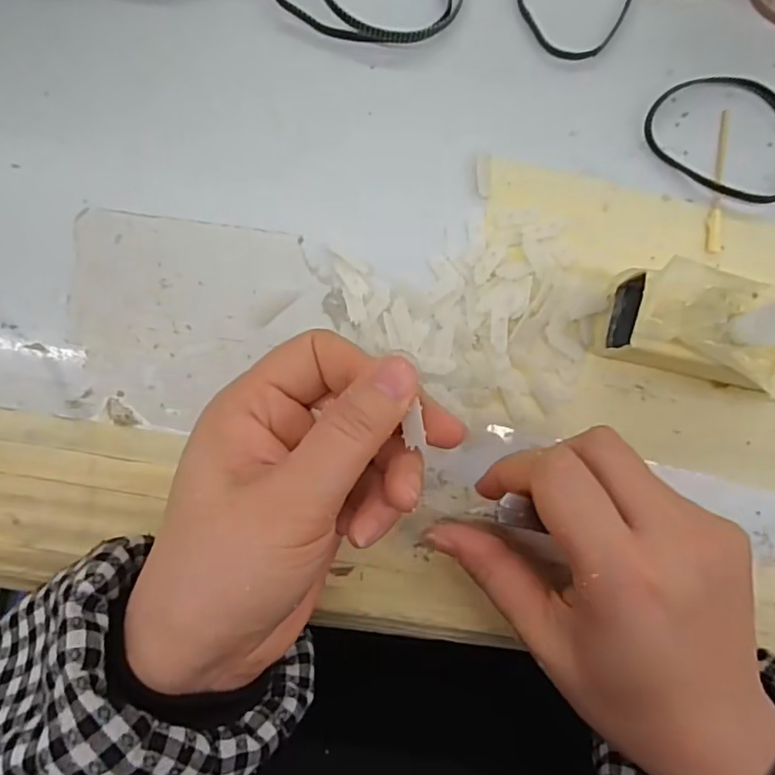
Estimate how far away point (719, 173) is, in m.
0.249
